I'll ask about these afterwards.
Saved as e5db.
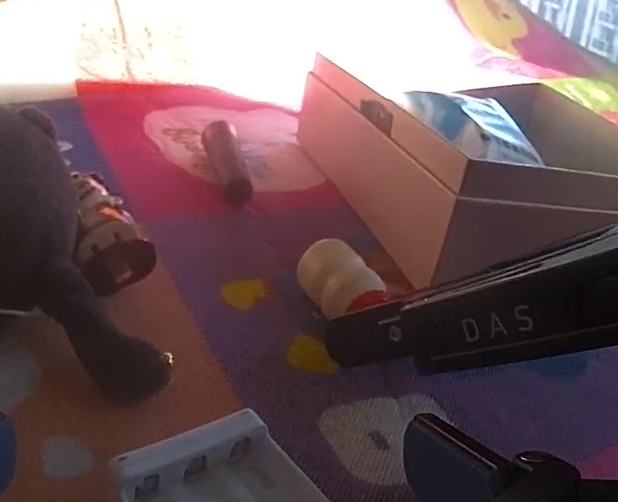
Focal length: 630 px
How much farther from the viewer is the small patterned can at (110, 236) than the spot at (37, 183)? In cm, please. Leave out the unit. 4.3
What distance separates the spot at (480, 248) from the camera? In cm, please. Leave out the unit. 26.8
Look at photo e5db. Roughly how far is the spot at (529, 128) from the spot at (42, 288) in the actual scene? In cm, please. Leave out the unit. 40.2
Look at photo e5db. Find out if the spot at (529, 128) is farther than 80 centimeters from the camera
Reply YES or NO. NO
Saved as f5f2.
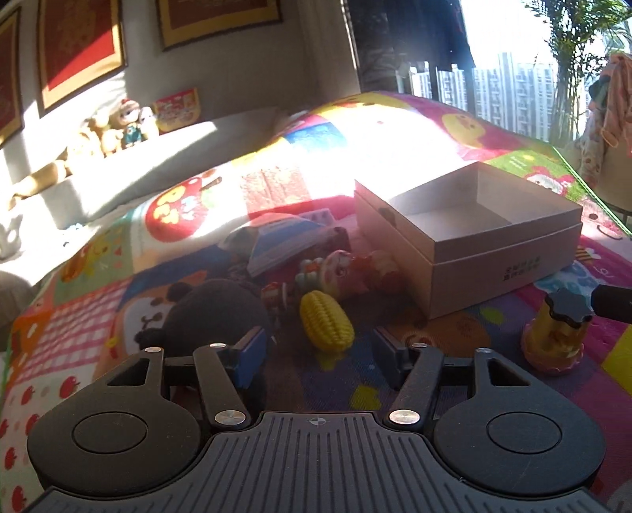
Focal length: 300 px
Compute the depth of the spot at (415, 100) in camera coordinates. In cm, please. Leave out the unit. 58.6
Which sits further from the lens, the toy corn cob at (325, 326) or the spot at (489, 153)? spot at (489, 153)
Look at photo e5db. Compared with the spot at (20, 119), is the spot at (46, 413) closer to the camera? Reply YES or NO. YES
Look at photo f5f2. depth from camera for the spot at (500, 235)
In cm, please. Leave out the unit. 19.3
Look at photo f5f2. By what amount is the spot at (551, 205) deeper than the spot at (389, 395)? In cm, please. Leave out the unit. 7.8
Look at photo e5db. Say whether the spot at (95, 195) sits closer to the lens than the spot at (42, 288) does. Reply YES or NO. NO
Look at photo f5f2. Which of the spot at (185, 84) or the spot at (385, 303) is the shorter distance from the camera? spot at (385, 303)
